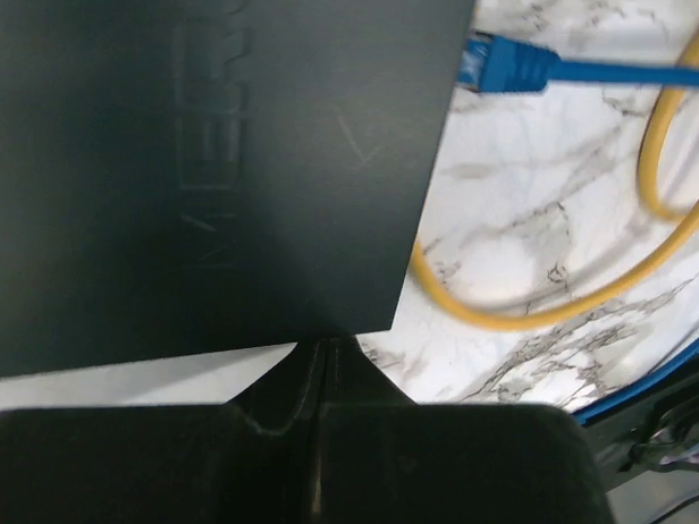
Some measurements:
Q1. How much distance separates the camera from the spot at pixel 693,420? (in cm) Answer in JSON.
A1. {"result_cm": 34.9}

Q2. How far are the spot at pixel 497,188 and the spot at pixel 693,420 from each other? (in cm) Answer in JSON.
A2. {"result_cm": 33.7}

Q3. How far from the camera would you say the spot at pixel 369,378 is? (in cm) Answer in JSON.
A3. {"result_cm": 8.9}

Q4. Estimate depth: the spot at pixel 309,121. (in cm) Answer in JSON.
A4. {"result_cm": 8.3}

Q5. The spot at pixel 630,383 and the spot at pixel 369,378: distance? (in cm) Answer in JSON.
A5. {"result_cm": 27.4}

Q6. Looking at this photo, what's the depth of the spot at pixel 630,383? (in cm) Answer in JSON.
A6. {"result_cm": 28.7}

